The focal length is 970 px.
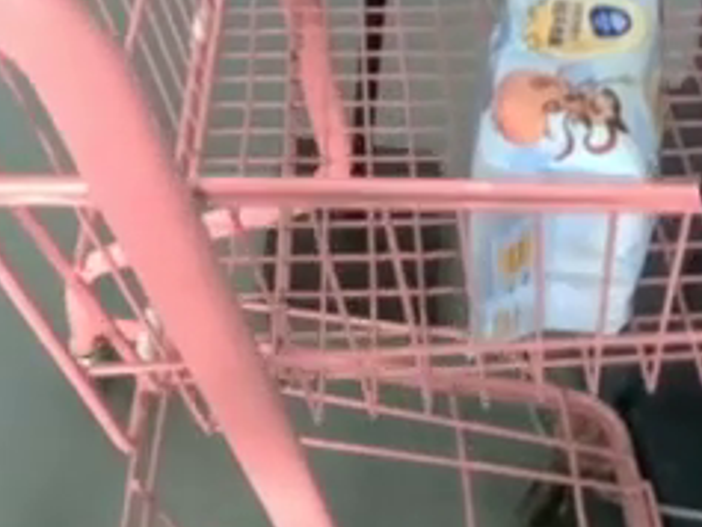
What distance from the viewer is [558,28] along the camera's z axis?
0.43 metres

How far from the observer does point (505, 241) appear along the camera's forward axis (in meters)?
0.40

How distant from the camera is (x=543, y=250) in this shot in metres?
0.39

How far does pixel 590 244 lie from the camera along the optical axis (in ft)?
1.29

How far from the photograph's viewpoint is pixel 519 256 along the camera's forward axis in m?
0.40

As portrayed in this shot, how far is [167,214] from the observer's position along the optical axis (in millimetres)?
279

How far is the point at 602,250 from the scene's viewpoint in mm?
394

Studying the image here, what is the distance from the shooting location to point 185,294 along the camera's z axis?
310 millimetres
